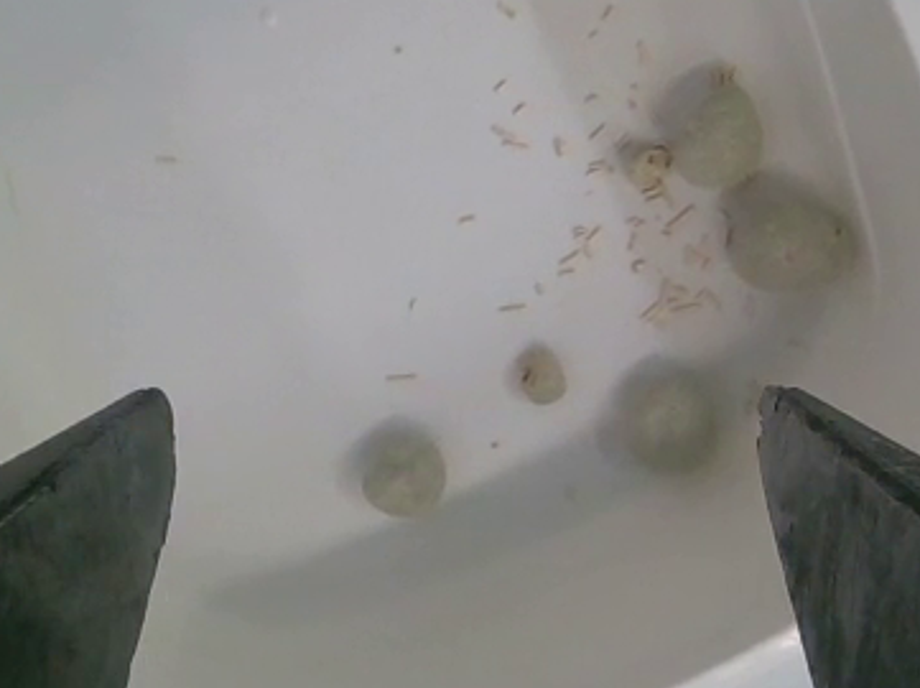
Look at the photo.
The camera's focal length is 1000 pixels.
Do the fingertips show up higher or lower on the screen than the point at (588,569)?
higher
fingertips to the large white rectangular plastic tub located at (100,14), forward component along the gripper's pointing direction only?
roughly 21.6 centimeters
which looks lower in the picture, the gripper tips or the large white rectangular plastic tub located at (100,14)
the gripper tips
